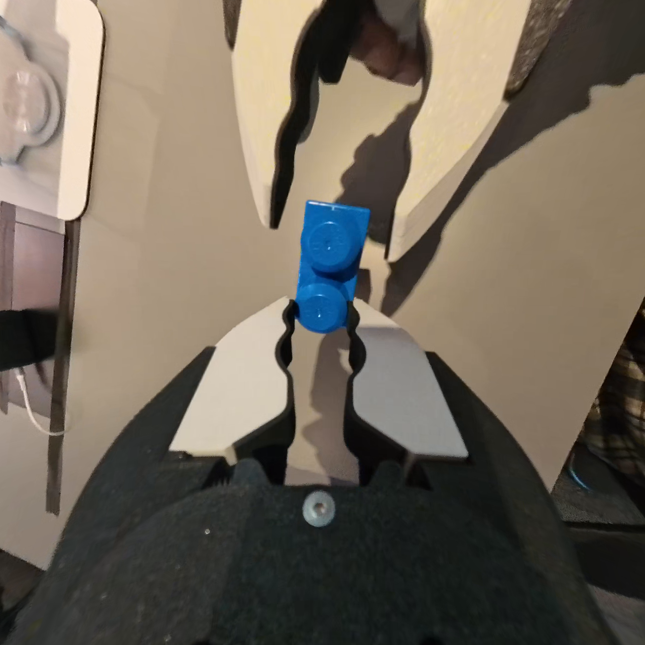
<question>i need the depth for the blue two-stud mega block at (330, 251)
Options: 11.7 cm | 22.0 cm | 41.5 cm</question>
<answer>11.7 cm</answer>
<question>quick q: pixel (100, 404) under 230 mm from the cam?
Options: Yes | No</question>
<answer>No</answer>
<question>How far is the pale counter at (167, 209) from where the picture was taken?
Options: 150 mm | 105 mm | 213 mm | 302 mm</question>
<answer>302 mm</answer>
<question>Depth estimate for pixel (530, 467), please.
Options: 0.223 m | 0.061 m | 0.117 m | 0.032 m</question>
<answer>0.061 m</answer>
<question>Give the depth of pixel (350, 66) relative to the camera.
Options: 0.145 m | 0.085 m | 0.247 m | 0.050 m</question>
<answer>0.247 m</answer>
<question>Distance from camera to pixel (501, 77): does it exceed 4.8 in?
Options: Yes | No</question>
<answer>No</answer>
